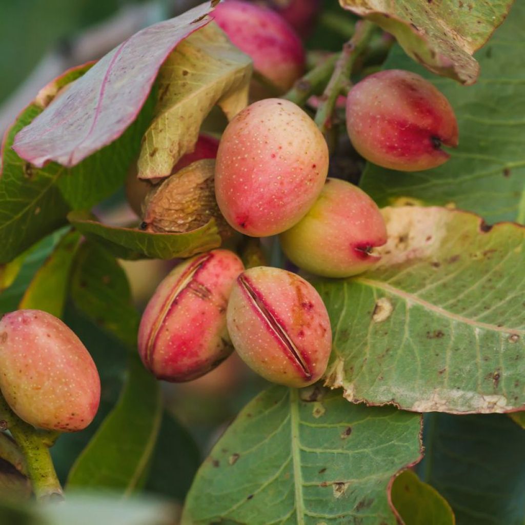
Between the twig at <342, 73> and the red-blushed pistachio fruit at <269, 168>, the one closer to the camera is the red-blushed pistachio fruit.
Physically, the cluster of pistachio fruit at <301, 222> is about 6cm in length.
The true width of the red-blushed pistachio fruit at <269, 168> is 2cm.
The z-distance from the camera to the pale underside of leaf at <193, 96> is 20cm.
